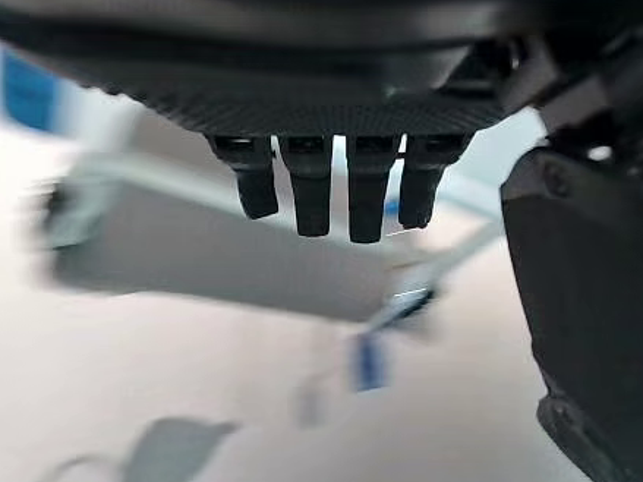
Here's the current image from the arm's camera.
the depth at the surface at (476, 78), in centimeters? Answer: About 6.0 cm.
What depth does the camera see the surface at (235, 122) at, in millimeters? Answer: The surface at (235, 122) sits about 81 mm away.
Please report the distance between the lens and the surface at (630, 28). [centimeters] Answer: Roughly 4.5 cm.
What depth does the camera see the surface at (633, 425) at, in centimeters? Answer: 5.8 cm from the camera.
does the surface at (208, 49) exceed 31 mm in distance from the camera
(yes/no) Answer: Yes.
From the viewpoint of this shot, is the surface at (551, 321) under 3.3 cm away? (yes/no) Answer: No.
